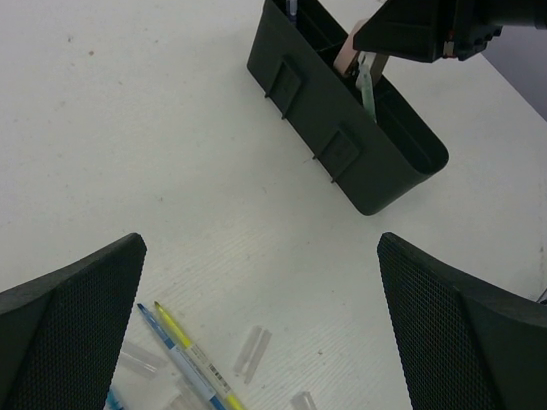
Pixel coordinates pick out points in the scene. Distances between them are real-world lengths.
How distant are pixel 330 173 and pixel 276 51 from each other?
0.459ft

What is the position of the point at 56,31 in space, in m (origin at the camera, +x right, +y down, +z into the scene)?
(-0.227, -0.182, 0.403)

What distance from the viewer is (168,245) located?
0.345 m

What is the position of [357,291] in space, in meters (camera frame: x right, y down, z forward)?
(0.081, 0.084, 0.378)

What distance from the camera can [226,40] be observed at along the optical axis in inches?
18.35

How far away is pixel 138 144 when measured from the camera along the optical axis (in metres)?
0.377

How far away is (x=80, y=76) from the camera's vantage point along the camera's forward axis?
389 millimetres

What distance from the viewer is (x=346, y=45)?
335 mm

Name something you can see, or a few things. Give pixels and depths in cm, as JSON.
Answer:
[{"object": "yellow pen", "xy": [201, 368], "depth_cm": 30.9}, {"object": "blue pen", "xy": [174, 353], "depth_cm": 30.7}]

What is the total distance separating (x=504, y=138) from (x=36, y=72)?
1.910ft

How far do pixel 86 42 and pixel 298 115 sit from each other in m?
0.238

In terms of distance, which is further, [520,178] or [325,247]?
[520,178]

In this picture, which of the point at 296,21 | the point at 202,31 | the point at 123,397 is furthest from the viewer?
the point at 202,31

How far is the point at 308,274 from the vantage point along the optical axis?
0.371 metres

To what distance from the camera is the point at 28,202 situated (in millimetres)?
326

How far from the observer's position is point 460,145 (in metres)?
0.508

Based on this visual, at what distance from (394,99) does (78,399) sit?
13.75 inches

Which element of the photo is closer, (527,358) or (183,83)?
(527,358)
